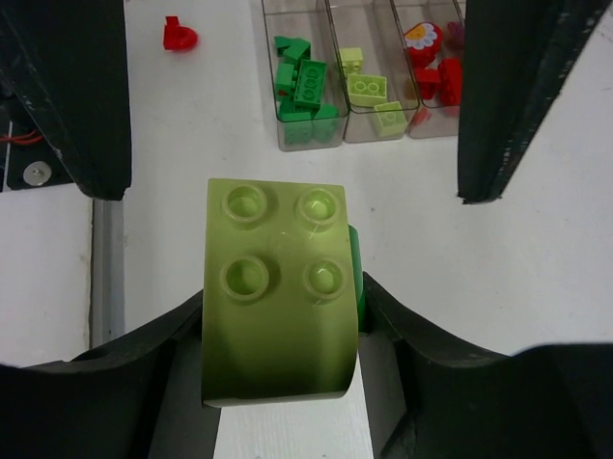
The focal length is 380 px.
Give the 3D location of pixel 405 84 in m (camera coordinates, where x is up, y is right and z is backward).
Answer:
(0.171, 0.117, -0.447)

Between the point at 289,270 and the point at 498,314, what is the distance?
36.5 cm

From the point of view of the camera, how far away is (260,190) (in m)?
0.102

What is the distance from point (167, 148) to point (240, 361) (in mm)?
403

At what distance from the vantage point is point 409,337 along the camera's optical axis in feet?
0.273

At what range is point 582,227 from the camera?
43.0cm

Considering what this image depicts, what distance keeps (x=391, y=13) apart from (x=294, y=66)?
0.139m

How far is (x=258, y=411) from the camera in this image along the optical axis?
0.353 m

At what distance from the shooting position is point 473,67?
0.088 meters

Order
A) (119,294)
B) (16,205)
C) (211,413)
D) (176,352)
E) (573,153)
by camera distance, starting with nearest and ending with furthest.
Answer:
(176,352), (211,413), (119,294), (16,205), (573,153)

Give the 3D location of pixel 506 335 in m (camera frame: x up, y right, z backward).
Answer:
(-0.108, 0.204, -0.385)

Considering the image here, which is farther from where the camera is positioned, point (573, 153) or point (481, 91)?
point (573, 153)

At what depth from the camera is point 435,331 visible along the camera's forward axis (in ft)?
0.287

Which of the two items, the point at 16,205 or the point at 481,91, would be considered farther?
the point at 16,205

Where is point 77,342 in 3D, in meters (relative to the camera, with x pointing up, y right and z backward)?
(-0.111, -0.223, -0.369)

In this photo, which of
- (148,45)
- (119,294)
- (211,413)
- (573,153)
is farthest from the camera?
(148,45)

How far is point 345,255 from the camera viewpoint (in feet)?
0.340

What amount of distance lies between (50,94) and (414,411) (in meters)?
0.088

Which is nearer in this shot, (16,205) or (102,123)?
(102,123)

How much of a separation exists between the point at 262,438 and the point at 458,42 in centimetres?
51.8

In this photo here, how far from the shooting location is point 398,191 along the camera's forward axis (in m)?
0.437

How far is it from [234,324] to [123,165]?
4.9cm

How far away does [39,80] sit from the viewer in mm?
71
